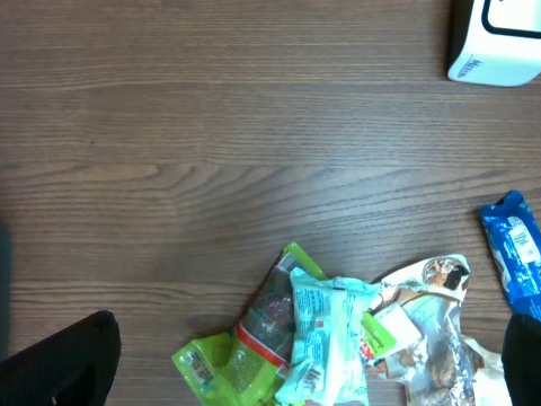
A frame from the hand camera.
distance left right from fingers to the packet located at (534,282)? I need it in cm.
22.6 cm to the right.
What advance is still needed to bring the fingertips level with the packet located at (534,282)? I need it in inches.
~8.6 in.
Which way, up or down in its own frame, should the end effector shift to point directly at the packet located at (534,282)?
Down.
